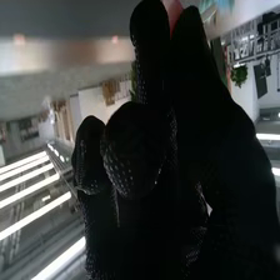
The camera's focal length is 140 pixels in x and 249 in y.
So which is further, pixel x=20, y=35 or pixel x=75, y=48? Tell me briefly.
Answer:
I'd go with pixel x=75, y=48.
Is pixel x=34, y=58 nearer than 100 millimetres to the camera or not?
Answer:
no
Measure how far pixel x=75, y=48 and pixel x=20, y=35 are from each other. Tell me briefly.
Answer:
Looks like 77 millimetres.
